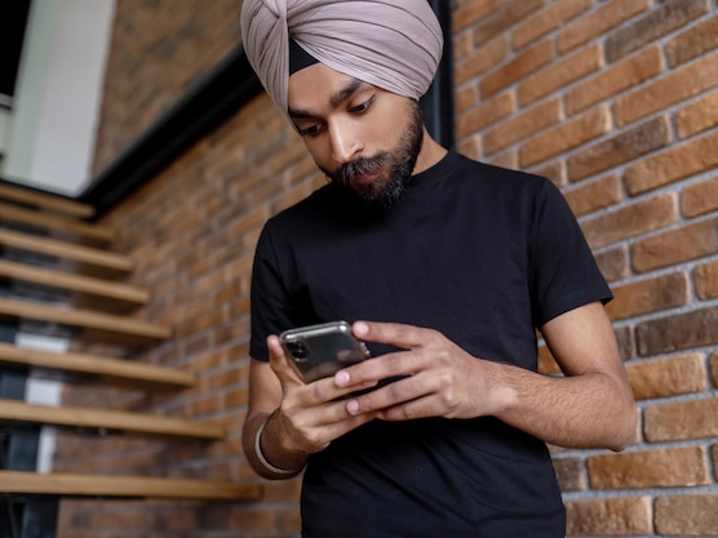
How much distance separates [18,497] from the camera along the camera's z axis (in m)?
1.78

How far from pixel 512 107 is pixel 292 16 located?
2.49ft

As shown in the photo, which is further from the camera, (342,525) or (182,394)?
(182,394)

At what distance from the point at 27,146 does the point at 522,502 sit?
3651mm

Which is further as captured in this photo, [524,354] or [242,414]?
[242,414]

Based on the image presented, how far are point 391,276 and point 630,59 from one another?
0.76 metres

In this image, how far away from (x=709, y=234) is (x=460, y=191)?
0.48m

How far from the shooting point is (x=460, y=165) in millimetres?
1115

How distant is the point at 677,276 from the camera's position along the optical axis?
1.31 meters

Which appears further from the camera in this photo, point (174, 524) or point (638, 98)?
point (174, 524)

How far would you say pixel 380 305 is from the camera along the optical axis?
101 centimetres

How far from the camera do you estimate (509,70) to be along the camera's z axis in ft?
5.65

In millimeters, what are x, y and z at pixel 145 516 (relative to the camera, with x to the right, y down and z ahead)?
(-702, 814, 2591)

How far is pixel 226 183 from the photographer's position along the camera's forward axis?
2.67 m

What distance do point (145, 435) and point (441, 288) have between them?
149 centimetres

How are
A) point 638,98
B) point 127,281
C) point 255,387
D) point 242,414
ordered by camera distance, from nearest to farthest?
point 255,387 → point 638,98 → point 242,414 → point 127,281

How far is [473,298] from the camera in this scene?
98cm

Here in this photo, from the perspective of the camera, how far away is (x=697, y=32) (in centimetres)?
135

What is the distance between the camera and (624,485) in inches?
52.2

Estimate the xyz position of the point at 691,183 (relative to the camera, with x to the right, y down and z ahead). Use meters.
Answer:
(0.56, -0.14, 1.31)

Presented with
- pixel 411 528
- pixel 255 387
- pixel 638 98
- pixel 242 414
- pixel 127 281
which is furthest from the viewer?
pixel 127 281

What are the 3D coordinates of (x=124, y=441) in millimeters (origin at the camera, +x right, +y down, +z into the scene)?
(-845, 624, 2847)

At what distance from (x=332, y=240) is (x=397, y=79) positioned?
0.24 m
